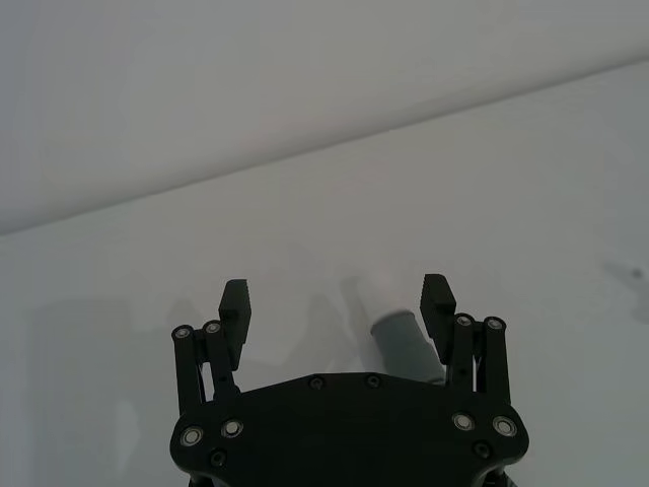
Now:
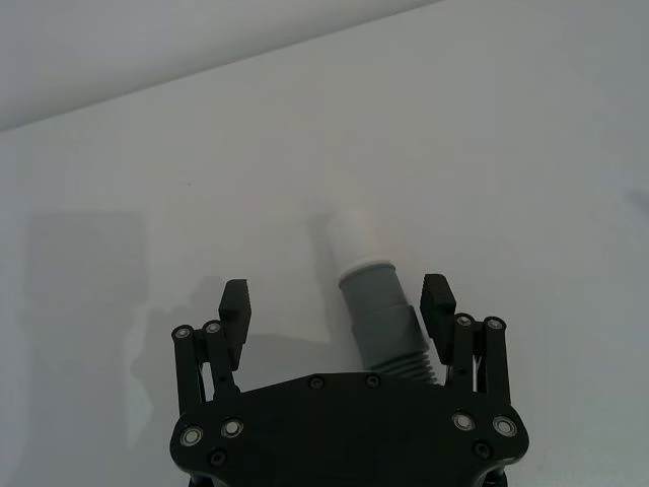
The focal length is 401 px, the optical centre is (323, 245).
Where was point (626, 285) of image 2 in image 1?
[608, 337]
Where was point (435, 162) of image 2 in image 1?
[444, 237]
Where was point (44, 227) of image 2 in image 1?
[140, 282]
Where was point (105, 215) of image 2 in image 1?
[187, 273]
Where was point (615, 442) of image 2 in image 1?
[610, 472]
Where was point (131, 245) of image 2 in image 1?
[206, 296]
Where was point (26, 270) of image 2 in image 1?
[126, 314]
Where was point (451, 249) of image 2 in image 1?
[460, 305]
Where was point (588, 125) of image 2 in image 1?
[568, 208]
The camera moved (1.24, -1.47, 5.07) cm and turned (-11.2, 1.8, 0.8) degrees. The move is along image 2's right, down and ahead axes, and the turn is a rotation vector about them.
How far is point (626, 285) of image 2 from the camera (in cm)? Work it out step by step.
Same point in image 1: (608, 337)
Lens distortion: small
With the camera's turn undone = (608, 337) rotated by (11.2, -1.8, -0.8) degrees = (584, 252)
Shift in x = 584 - 626 = -42 px
Pixels from centre = 584 - 323 = 261 px
Depth = (focal length * move right - pixels from centre * move ahead) / shift = (401 * 1.24 - 261 * 5.07) / (-42) = (497.24 - 1323.27) / (-42) = -826.03 / (-42) = 19.7 cm
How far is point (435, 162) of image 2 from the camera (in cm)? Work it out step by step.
Same point in image 1: (444, 237)
Lens distortion: small
With the camera's turn undone = (444, 237) rotated by (11.2, -1.8, -0.8) degrees = (432, 156)
Shift in y = 156 - 162 = -6 px, too small to triangulate
Estimated depth ≈ 21.6 cm
